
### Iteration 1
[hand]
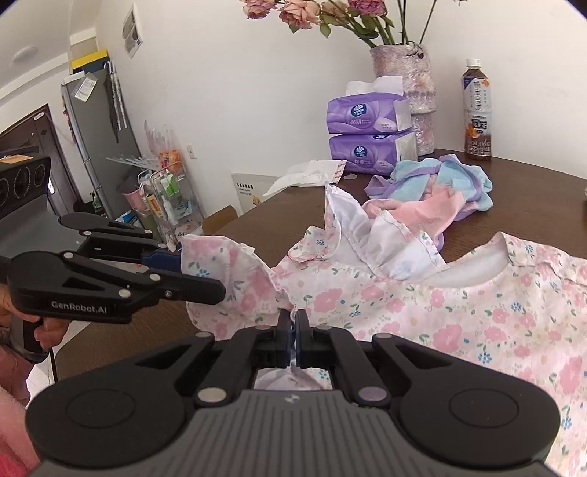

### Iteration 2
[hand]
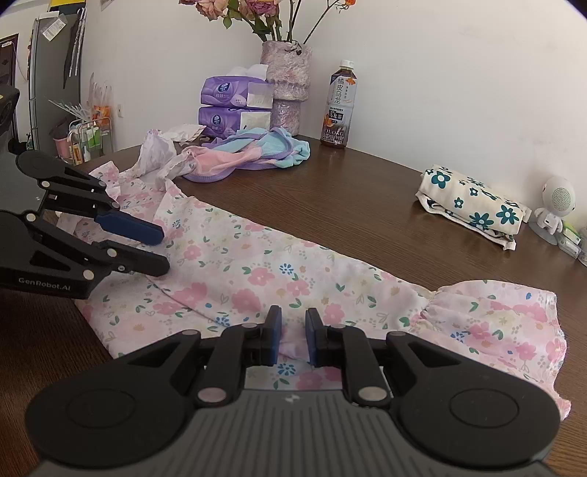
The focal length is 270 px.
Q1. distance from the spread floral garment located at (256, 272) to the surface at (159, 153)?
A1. 0.280 m.

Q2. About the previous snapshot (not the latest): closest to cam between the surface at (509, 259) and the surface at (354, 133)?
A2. The surface at (509, 259).

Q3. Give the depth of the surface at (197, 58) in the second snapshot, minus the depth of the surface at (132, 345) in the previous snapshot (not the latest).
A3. 0.553 m.

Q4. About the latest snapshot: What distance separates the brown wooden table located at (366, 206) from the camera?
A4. 0.345 m.

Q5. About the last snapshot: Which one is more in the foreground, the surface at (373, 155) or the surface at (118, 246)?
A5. The surface at (118, 246).

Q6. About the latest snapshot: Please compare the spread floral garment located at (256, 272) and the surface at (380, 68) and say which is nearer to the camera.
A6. The spread floral garment located at (256, 272).

